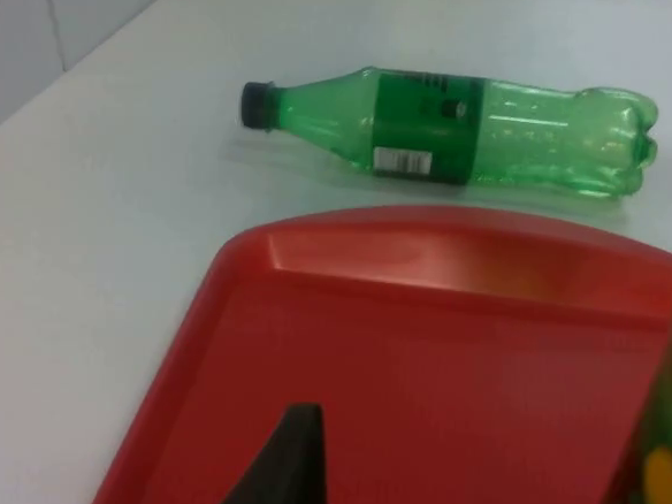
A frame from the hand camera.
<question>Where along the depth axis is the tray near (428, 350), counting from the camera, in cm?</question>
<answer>30.5</answer>
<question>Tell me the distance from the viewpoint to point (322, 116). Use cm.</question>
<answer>41.2</answer>
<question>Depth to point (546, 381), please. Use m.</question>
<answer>0.291</answer>
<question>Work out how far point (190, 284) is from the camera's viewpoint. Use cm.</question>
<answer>34.2</answer>
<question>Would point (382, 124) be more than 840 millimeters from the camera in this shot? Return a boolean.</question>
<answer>False</answer>
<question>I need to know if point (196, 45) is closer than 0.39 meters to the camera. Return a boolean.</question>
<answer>False</answer>
